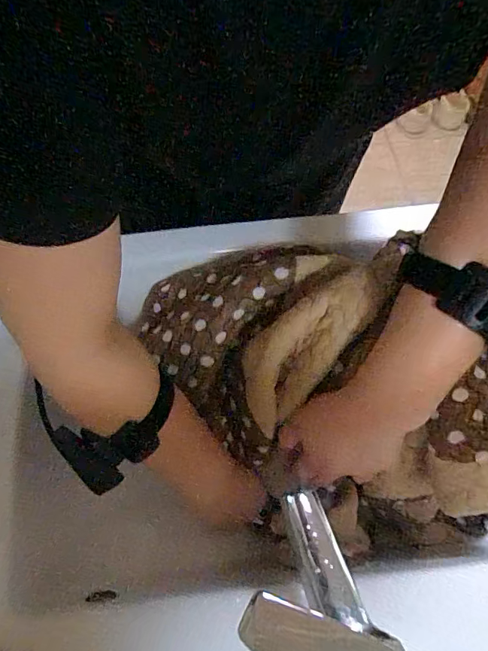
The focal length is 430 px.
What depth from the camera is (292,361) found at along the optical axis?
398 millimetres

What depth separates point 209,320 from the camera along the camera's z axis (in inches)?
16.29

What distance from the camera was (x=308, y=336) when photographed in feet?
1.275

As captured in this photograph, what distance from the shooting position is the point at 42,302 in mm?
277

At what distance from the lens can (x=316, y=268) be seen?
0.425 m

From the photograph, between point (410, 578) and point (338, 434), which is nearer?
point (338, 434)

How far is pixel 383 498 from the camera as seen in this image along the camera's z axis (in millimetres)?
463

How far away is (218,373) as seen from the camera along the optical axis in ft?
1.397

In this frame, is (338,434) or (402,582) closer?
(338,434)

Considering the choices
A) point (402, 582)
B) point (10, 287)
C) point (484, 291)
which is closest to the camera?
point (10, 287)

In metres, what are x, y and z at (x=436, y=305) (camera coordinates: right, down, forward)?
(0.127, -0.011, 0.313)

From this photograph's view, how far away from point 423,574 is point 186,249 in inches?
16.49

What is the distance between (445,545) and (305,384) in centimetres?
27.8

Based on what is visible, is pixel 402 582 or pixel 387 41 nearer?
pixel 387 41

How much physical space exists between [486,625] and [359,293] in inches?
12.34

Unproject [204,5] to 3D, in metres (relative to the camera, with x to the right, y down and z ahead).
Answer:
(-0.032, -0.233, 0.339)

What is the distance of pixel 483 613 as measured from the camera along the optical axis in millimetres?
396

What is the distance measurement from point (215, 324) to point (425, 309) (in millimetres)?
179

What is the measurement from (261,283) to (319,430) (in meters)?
0.144

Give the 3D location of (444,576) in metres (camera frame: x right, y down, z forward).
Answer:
(0.191, 0.244, 0.425)

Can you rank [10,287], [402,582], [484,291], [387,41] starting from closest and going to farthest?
[10,287] → [484,291] → [387,41] → [402,582]

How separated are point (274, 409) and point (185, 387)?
0.298 ft

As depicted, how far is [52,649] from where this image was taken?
32.6 centimetres
